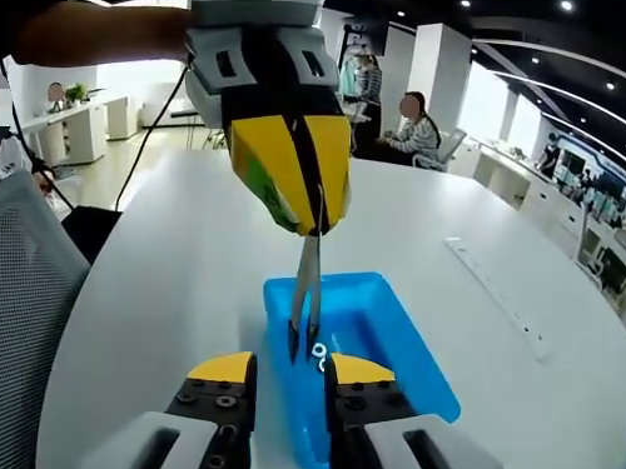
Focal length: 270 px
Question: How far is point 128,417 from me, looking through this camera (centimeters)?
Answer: Approximately 13.2 centimeters.

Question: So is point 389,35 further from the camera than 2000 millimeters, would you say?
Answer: Yep

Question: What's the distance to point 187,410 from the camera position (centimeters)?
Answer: It's 6.1 centimeters away.

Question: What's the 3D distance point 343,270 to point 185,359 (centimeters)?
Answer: Roughly 22.0 centimeters.

